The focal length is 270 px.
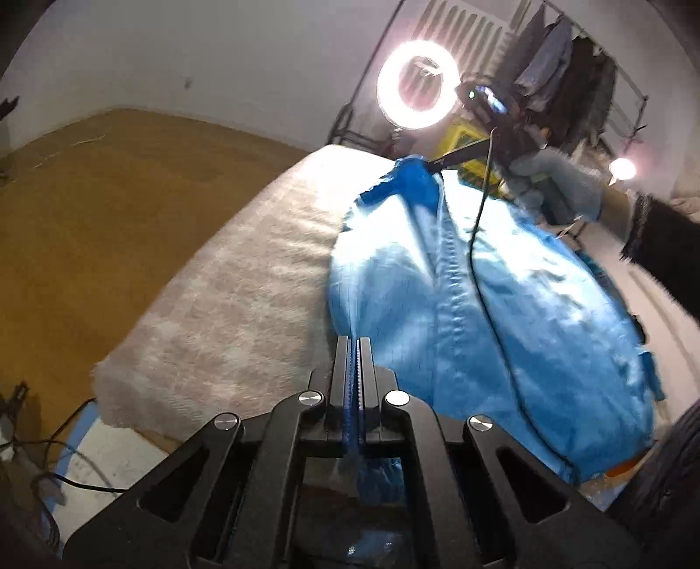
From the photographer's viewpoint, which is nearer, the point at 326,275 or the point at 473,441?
the point at 473,441

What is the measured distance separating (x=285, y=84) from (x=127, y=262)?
1.308 meters

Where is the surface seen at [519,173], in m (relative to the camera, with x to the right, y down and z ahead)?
(0.177, -0.111, 0.228)

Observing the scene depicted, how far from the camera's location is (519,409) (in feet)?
0.513

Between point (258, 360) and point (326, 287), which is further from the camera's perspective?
point (326, 287)

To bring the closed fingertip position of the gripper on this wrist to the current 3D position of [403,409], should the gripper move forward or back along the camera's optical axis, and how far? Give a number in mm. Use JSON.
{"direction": "back", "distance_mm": 55}

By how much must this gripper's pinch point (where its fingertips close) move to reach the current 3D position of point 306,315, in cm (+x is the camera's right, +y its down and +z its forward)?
(-2.7, -1.2, 3.7)

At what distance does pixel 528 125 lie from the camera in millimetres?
198

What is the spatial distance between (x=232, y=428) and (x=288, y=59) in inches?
65.82

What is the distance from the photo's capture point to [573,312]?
0.961 ft

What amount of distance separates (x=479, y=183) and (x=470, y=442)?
3.856 feet

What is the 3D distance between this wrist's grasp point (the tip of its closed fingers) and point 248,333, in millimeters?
60

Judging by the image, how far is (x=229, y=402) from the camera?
11.1 centimetres

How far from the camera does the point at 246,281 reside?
0.174 meters

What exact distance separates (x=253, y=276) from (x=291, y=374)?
0.256ft

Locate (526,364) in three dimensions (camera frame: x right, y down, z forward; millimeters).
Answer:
(146, 71, 182)

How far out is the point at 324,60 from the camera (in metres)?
1.115

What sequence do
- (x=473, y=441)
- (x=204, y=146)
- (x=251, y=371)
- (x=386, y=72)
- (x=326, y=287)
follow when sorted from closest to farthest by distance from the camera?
(x=473, y=441) < (x=251, y=371) < (x=326, y=287) < (x=386, y=72) < (x=204, y=146)

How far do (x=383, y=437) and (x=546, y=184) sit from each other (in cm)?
28.6

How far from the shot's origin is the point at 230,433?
64mm

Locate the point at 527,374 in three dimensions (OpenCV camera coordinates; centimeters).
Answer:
(14.5, 7.8, 17.8)

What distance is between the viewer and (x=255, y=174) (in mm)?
1022

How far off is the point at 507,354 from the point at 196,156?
4.249 feet

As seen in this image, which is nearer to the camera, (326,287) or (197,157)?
(326,287)

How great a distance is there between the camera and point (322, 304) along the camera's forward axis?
180 mm

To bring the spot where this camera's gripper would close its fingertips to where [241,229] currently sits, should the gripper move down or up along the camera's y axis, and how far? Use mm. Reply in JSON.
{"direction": "up", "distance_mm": 77}

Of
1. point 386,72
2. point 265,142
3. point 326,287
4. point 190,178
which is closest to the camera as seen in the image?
point 326,287
